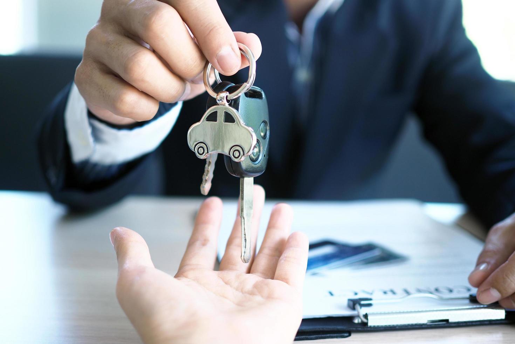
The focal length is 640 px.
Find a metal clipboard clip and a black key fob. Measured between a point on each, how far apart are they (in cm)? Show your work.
Metal clipboard clip: at (426, 314), depth: about 43.7 cm
Black key fob: at (251, 119), depth: about 41.4 cm
Offset in the image plane: about 17.6 cm
Depth offset = 43.7 - 41.4 = 2.3 cm
Distance = sqrt(offset in the image plane^2 + depth offset^2) = sqrt(17.6^2 + 2.3^2) = 17.7 cm
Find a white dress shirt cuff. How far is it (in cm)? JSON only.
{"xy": [109, 137], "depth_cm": 56.9}
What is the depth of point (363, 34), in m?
0.795
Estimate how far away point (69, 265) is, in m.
0.529
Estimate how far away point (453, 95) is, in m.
0.816
